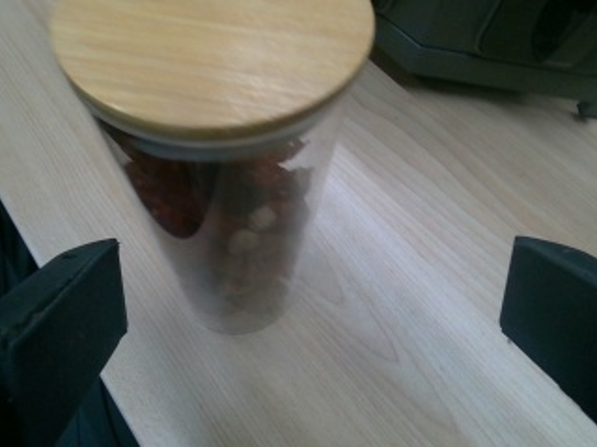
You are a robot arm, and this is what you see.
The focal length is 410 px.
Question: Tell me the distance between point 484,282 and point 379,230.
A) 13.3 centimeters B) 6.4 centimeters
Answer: B) 6.4 centimeters

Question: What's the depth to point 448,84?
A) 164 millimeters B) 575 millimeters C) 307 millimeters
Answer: C) 307 millimeters

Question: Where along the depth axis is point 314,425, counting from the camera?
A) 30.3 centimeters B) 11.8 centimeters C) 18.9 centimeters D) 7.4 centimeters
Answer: C) 18.9 centimeters

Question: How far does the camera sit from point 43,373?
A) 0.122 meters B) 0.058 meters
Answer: B) 0.058 meters

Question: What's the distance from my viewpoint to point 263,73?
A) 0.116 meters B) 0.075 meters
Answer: B) 0.075 meters

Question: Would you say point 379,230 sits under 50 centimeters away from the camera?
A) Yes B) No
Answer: A) Yes

